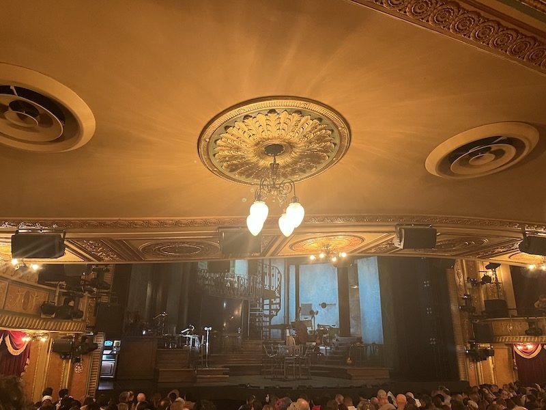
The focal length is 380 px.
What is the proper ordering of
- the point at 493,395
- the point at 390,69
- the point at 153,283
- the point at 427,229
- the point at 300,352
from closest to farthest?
the point at 390,69 < the point at 427,229 < the point at 493,395 < the point at 300,352 < the point at 153,283

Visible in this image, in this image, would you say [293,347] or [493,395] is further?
[293,347]

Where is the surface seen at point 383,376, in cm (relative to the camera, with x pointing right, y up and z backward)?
(351, -547, -1216)

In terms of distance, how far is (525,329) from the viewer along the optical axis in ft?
43.4

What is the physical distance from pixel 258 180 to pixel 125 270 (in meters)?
10.8

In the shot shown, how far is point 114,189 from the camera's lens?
15.2 feet

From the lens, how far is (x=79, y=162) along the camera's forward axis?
395cm

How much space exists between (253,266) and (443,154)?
17.1 m

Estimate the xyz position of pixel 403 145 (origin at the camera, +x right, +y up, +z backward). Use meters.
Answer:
(1.31, 0.59, -3.83)

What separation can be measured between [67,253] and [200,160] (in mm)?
4525

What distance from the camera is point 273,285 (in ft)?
68.1

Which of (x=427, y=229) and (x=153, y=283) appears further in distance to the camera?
(x=153, y=283)

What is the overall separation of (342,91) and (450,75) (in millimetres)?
791

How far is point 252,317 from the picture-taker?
18.7 metres

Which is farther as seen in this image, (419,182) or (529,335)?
(529,335)

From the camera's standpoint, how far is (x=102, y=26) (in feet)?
7.72

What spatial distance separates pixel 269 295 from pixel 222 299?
2.64 metres

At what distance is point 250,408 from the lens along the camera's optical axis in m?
5.61

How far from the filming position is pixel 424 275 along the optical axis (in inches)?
572

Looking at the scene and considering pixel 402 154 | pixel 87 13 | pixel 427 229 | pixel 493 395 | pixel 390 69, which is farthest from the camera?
pixel 493 395

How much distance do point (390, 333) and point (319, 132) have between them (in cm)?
1341

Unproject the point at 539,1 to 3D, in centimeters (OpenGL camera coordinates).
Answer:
(142, 109, -203)

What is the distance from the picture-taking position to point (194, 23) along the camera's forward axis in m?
2.33
